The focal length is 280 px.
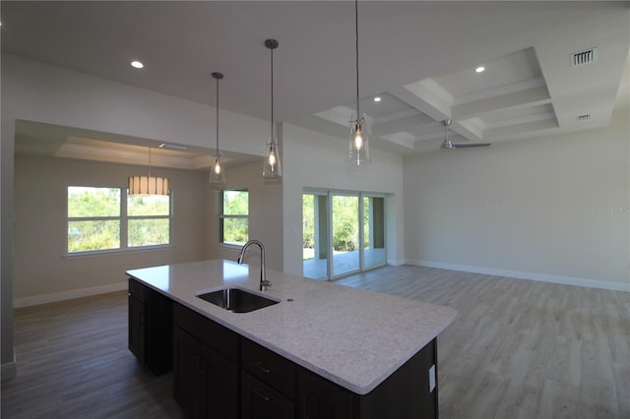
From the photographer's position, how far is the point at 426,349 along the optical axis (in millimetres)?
1561

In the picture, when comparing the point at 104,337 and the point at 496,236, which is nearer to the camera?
the point at 104,337

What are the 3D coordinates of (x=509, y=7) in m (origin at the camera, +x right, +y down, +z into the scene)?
(1.46, -1.51, 2.13)

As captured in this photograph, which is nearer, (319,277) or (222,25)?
(222,25)

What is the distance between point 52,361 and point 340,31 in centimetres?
426

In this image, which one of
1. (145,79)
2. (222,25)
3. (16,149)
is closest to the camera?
(222,25)

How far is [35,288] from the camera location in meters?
4.71

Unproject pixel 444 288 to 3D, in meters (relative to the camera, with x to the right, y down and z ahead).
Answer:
(2.44, 1.49, 5.35)

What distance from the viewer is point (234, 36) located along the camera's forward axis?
2455 mm

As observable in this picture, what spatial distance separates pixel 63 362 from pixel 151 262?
3242 millimetres

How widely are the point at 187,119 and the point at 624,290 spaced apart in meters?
7.82

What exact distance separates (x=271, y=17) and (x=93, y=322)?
4452 millimetres

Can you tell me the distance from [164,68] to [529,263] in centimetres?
727

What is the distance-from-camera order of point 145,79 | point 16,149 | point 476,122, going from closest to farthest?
point 145,79, point 16,149, point 476,122

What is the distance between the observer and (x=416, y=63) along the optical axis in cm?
289

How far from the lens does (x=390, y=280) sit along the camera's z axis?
5.93m

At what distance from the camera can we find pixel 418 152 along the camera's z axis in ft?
24.2

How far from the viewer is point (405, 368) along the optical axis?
1368 millimetres

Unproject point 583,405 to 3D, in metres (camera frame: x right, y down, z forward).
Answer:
(2.08, 1.52, 2.20)

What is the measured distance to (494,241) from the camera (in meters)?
6.40

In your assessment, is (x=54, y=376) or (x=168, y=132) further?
(x=168, y=132)

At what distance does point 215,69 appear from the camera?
301cm

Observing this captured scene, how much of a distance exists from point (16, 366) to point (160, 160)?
403 centimetres
